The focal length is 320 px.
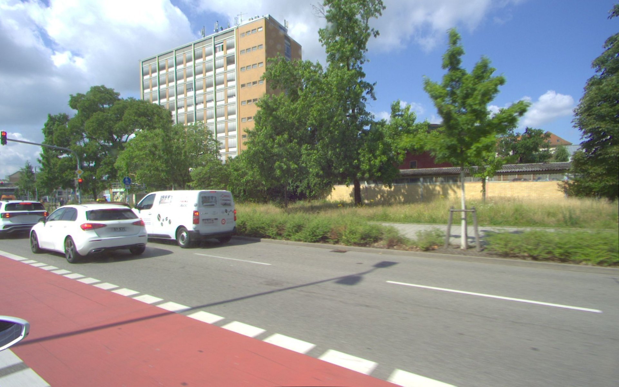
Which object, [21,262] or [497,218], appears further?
[497,218]

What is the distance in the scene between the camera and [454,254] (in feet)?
27.5

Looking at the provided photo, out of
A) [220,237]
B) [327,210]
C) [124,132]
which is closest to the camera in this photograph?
[220,237]

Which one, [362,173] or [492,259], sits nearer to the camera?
[492,259]

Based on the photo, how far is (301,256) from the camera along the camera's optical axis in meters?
8.84

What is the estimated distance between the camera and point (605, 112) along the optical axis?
1454 cm

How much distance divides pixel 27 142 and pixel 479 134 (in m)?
27.7

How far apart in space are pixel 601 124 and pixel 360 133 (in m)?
11.8

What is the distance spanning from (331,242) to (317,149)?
39.9 feet

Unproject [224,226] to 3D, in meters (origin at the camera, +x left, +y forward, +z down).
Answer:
(2.94, 10.88, 0.90)

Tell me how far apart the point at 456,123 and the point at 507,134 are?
1.23 metres

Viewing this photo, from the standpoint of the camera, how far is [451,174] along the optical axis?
27740 millimetres

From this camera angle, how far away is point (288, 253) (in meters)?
9.41

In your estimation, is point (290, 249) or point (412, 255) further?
point (290, 249)

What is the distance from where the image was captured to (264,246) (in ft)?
35.1

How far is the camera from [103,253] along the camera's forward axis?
9217 millimetres

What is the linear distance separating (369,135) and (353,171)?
11.0 ft

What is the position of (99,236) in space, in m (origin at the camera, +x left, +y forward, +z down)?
(5.24, 7.87, 0.89)

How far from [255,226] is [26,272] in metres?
6.90

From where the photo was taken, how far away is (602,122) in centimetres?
1548

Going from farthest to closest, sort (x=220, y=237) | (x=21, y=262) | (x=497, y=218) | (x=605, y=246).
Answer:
(x=497, y=218) → (x=220, y=237) → (x=21, y=262) → (x=605, y=246)

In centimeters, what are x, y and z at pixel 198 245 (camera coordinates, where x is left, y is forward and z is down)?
(382, 1088, 153)

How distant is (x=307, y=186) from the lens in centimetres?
3356
